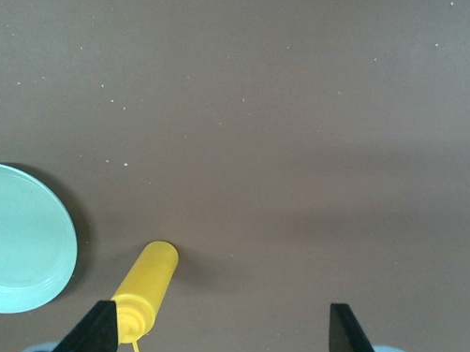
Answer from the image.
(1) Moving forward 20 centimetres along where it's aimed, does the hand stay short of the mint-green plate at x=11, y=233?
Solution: Yes
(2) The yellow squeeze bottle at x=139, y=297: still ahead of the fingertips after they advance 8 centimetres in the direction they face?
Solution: Yes
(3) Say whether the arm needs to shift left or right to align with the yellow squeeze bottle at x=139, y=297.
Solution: The lateral correction needed for the yellow squeeze bottle at x=139, y=297 is to the left.
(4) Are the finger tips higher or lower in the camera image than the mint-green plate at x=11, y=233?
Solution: In the camera image, the finger tips appear lower than the mint-green plate at x=11, y=233.
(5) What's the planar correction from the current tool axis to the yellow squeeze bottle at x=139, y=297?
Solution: Aligning the claw with the yellow squeeze bottle at x=139, y=297 in the tool frame takes 9.5 centimetres left and 7.4 centimetres down.
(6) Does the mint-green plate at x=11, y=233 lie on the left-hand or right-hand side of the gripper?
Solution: To center on the mint-green plate at x=11, y=233, the arm must translate left.
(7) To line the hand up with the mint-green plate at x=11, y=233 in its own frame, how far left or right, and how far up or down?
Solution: To line the gripper up with the mint-green plate at x=11, y=233 in its own frame, it should move 29.1 centimetres left and 4.3 centimetres down.
